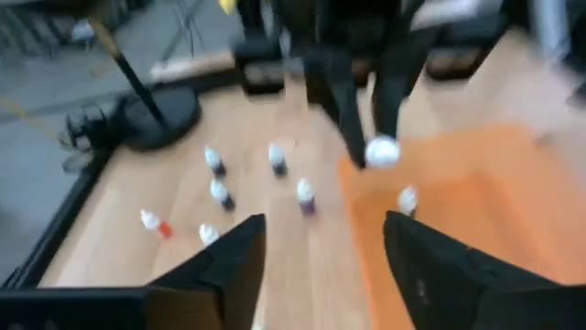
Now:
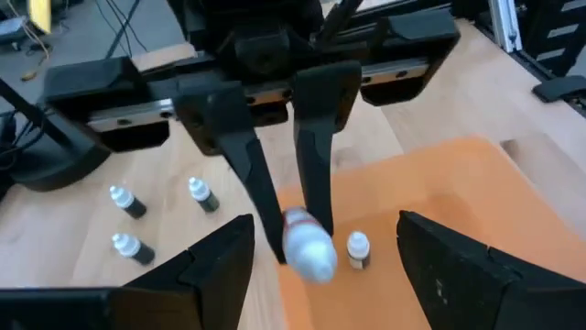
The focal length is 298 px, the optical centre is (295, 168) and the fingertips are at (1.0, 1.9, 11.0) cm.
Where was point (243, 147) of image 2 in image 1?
[345, 93]
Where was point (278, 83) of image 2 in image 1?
[369, 56]
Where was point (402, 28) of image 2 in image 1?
[462, 26]
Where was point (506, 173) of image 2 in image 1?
[534, 156]
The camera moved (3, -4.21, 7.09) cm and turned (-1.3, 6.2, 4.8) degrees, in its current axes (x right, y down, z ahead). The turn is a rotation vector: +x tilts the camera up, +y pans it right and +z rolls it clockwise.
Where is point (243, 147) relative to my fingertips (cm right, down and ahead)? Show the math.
In image 1: (345, 93)
Lens distortion: small
Without the rotation = (345, 93) rotated by (1.3, -6.2, -4.8) degrees = (306, 84)
Shift in x = 306 - 243 = 63 px
Pixels from centre = 306 - 295 = 11 px
Depth = (focal length * move right - pixels from centre * move ahead) / shift = (298 * 3 - 11 * 7.09) / 63 = (894 - 77.99) / 63 = 816.01 / 63 = 13.0 cm
Right of the camera = (x - centre x) * depth / focal length = (243 - 295) * 13.0 / 298 = -2.3 cm
Down from the camera = (y - centre y) * depth / focal length = (147 - 168) * 13.0 / 298 = -0.9 cm
Offset = (right, down, depth) - fingertips = (-2.3, -0.9, 13.0) - (1.0, 1.9, 11.0) = (-3.3, -2.8, 2.0) cm
Is that point where the fingertips would close? no
